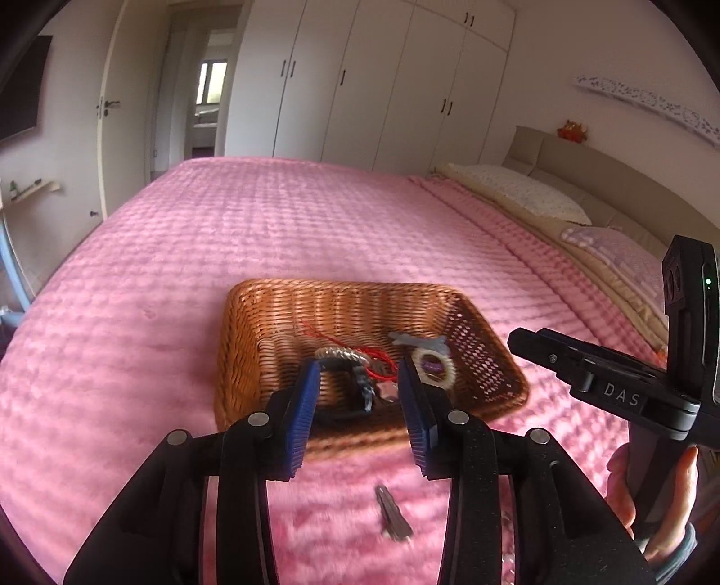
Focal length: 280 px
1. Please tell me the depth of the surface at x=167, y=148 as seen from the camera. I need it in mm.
2533 millimeters from the camera.
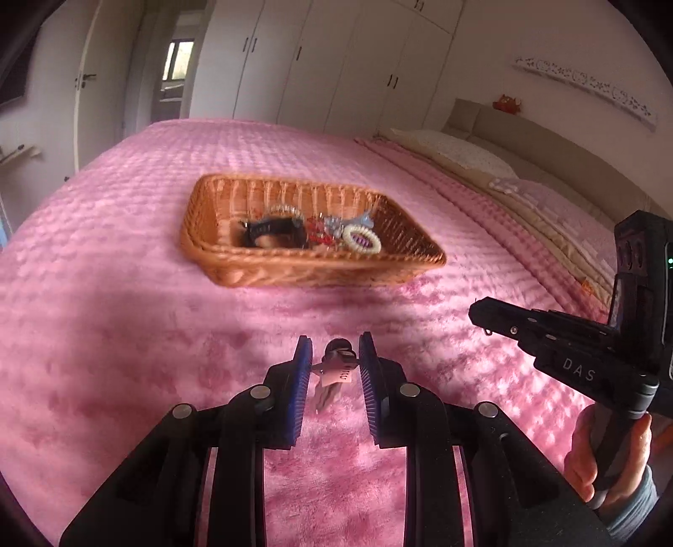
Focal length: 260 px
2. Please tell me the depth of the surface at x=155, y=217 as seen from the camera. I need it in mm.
285 millimeters from the camera.
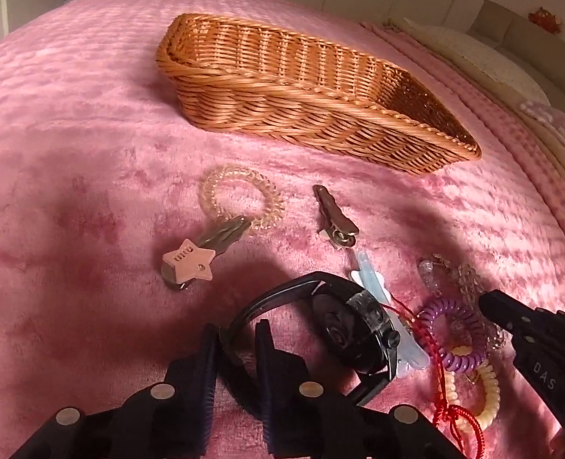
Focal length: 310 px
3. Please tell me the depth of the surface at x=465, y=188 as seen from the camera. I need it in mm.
316 millimeters from the camera.
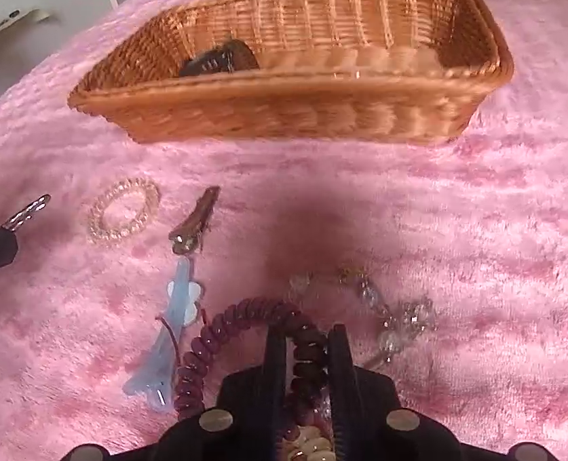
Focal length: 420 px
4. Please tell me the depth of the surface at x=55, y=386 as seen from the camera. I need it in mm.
168 millimeters from the camera.
